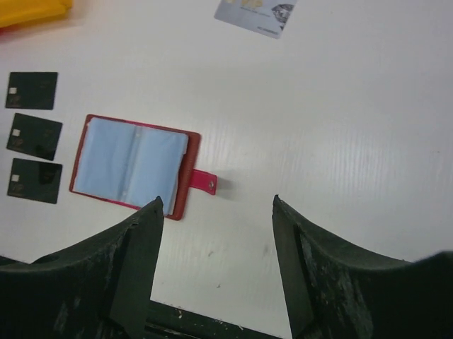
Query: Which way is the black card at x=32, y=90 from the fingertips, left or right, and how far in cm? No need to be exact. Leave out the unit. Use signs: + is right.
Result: -27
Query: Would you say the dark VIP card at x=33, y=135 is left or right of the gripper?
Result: left
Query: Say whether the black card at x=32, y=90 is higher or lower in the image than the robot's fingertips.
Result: higher
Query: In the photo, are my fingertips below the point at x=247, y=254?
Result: no
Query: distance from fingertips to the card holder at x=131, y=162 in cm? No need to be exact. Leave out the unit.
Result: 21
